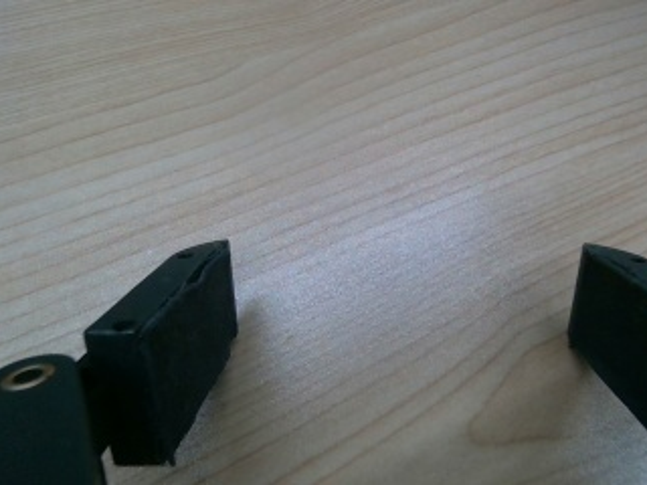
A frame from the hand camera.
The range from the camera to pixel (381, 176) is 13 centimeters.
Pixel (178, 162) lies at roughly 13 centimeters from the camera.
From the lens, pixel (538, 304) is about 11 centimeters away.
